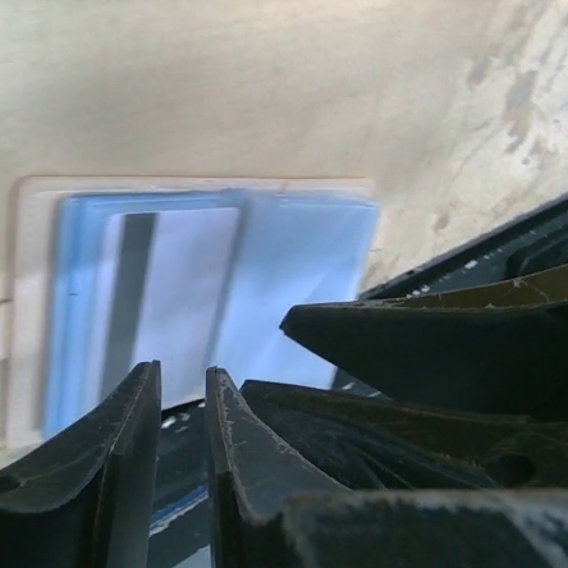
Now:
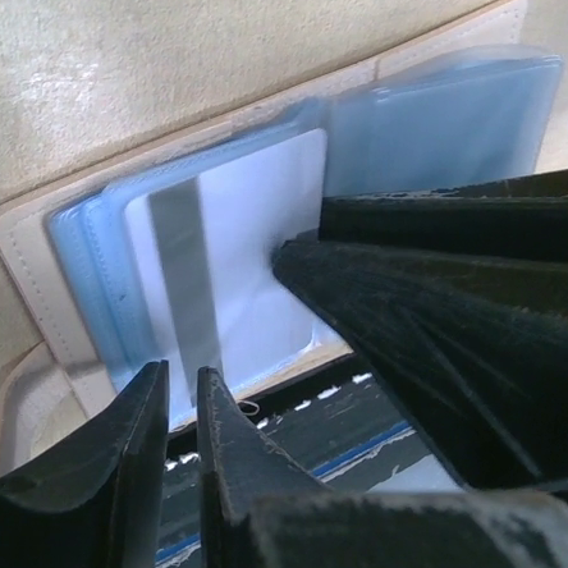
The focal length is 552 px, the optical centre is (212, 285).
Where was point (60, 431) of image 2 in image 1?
out of view
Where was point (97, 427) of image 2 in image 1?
on the gripper
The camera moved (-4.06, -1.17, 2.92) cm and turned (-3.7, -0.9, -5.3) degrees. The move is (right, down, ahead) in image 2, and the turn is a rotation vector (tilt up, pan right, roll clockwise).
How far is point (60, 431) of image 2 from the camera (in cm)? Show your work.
Match in image 1: out of view, so can't triangulate
Estimated depth ≈ 16.5 cm
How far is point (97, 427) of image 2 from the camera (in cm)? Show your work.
Match in image 1: it moves with the camera, so can't triangulate
Estimated depth ≈ 9.6 cm
